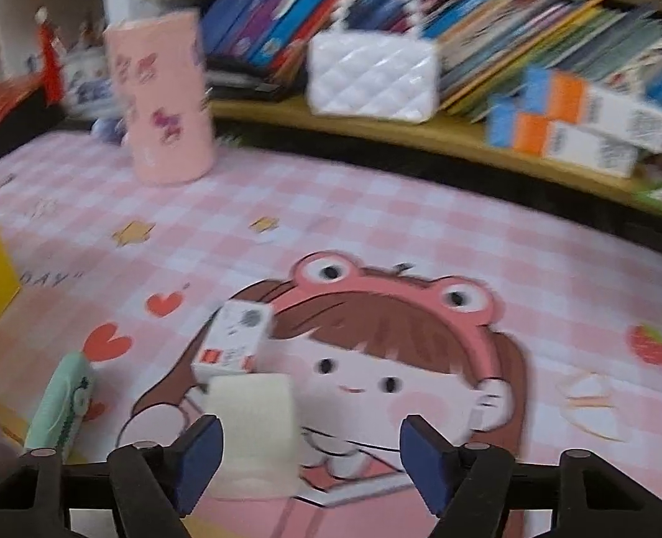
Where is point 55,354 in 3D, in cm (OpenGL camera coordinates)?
(-17.5, -5.1, -25.3)

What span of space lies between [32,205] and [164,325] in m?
0.272

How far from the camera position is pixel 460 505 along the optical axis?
0.067 metres

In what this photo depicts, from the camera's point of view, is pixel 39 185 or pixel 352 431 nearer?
pixel 352 431

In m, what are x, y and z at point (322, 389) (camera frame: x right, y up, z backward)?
(-0.004, -0.064, -0.241)

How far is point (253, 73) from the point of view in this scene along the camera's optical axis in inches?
20.13

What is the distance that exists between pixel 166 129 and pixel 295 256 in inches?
7.17

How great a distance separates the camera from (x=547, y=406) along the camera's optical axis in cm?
23.0

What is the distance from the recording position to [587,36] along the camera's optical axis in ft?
1.190

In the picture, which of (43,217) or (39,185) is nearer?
(43,217)

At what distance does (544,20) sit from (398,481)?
428mm

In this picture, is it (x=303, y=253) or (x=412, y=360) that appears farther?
(x=303, y=253)

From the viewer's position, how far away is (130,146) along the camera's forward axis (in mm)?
414

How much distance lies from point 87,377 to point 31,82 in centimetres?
62.8

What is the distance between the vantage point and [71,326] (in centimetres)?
27.4

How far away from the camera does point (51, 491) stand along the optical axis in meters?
0.062

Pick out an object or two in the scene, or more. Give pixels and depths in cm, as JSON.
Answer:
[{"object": "small white card box", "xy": [235, 346], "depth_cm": 24.4}, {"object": "mint green case", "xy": [62, 405], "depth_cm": 19.8}, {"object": "white foam cube", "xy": [255, 430], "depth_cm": 18.6}]

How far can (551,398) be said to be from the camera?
23.4 centimetres
